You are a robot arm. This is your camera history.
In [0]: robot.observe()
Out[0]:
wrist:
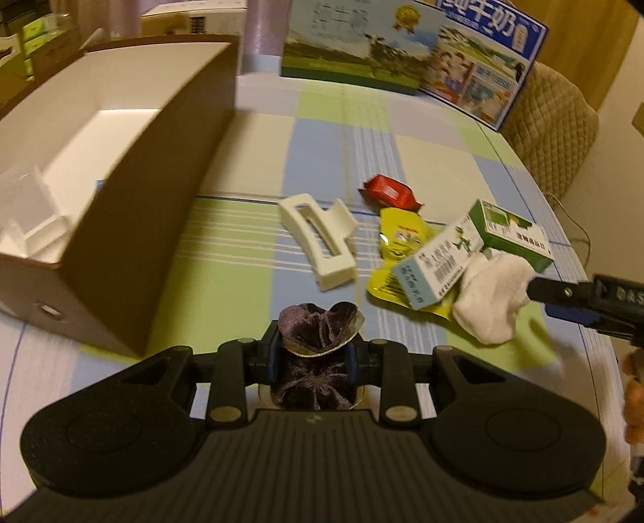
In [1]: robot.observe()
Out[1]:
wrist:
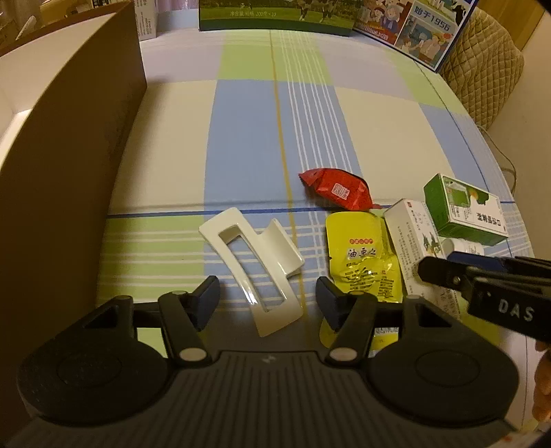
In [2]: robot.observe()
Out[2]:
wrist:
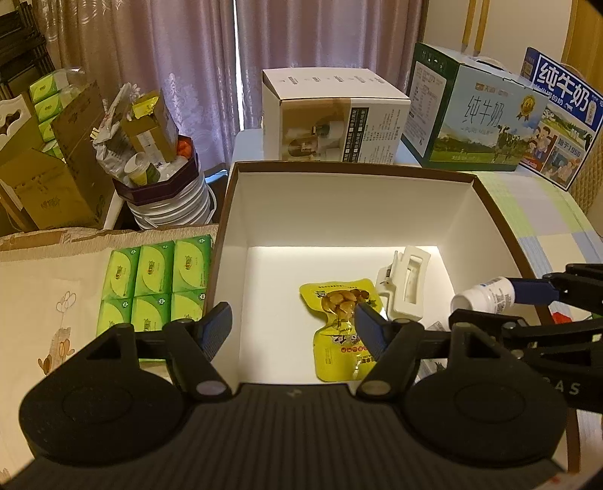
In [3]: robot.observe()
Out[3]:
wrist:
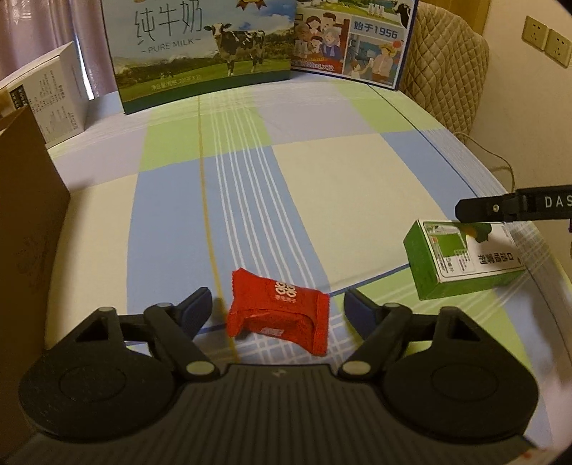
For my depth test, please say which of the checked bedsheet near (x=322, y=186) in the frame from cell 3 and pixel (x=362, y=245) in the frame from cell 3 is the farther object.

checked bedsheet near (x=322, y=186) in the frame from cell 3

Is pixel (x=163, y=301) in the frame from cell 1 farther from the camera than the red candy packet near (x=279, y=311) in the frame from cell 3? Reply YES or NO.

NO

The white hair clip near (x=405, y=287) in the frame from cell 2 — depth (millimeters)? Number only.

260

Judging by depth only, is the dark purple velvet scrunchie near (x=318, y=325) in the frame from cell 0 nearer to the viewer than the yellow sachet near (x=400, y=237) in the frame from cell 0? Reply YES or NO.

YES

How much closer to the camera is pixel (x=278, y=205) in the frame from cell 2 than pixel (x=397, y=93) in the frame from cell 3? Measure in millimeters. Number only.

135

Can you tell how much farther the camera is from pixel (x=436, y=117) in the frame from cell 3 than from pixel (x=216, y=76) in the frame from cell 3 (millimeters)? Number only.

262

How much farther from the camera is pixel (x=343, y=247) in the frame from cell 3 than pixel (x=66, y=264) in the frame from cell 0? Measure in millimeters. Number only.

113

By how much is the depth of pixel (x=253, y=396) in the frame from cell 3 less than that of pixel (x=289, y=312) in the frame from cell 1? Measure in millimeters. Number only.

102

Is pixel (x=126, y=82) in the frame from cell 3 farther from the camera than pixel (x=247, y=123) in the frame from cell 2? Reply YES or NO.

NO

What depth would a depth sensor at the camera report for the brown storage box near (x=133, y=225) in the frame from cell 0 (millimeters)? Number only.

148

